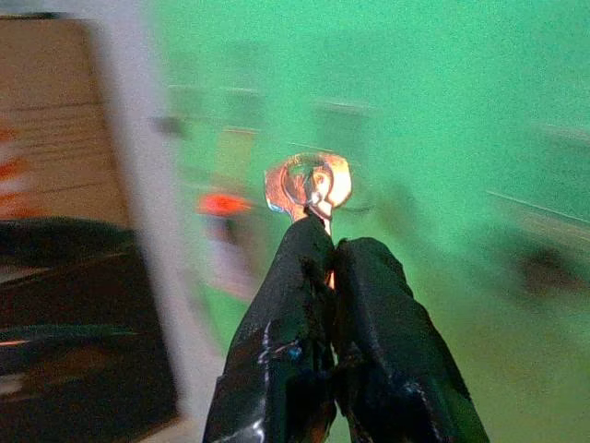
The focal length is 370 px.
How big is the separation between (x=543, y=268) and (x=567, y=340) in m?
0.021

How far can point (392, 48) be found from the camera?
0.124 metres

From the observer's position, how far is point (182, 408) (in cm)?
90.8

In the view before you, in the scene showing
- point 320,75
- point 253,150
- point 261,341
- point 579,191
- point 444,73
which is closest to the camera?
point 261,341

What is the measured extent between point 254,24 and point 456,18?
4.37 inches

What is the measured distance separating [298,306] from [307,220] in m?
0.040

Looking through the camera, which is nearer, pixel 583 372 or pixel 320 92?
pixel 583 372

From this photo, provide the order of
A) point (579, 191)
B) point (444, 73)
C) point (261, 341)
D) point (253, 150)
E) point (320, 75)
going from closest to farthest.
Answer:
point (261, 341) → point (579, 191) → point (444, 73) → point (320, 75) → point (253, 150)

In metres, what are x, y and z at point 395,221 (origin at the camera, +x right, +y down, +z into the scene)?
(0.039, 0.002, 0.142)

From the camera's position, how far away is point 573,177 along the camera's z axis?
0.302ft

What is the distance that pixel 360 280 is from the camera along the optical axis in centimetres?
7.4

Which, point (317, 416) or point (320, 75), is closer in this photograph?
point (317, 416)

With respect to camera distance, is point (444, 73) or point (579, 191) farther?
point (444, 73)

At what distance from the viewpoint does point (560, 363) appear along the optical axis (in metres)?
0.107

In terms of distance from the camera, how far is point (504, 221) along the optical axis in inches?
4.29

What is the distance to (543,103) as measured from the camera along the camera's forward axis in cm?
9.4

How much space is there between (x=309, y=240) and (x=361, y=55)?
8.3 centimetres

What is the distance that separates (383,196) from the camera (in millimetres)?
144

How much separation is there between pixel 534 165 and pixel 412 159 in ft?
0.126

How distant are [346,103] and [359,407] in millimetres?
116

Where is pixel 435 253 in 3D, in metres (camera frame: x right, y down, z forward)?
(0.050, 0.013, 0.131)

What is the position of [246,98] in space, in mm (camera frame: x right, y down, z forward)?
(-28, -68, 212)

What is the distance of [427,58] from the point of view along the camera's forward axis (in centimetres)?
11.5
